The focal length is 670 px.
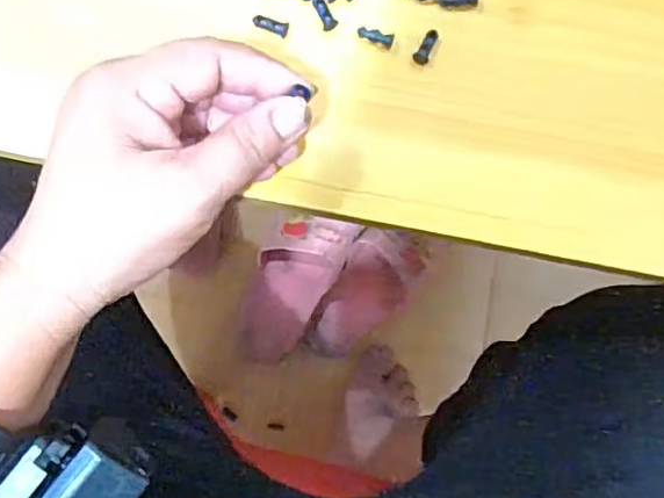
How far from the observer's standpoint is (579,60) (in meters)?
0.313

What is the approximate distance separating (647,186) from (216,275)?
0.517 meters

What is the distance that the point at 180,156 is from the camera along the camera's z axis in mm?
233

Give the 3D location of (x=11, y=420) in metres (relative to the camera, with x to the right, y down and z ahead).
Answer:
(-0.111, 0.060, 0.225)

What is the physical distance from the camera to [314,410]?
0.750 m

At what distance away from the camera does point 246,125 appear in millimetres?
242

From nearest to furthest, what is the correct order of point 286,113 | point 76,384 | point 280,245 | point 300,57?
point 286,113 < point 300,57 < point 76,384 < point 280,245

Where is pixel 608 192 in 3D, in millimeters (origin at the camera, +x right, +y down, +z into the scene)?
(122, -25, 307)

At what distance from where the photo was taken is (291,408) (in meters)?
0.751

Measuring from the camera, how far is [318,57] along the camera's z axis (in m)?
0.301

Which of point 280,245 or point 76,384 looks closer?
point 76,384

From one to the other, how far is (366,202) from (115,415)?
16.9 cm

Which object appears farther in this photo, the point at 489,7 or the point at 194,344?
the point at 194,344

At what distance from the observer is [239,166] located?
0.784 ft

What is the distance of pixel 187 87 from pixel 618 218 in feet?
0.644

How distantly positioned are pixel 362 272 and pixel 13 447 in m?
0.540

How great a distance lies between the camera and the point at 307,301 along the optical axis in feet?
2.477

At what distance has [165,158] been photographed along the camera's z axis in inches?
9.04

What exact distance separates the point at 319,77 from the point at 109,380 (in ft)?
0.632

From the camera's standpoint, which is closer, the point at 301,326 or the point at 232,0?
the point at 232,0

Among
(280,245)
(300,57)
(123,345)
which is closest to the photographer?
(300,57)

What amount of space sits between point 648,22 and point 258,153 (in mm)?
201

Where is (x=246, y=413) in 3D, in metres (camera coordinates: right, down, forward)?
(-0.097, 0.185, 0.749)
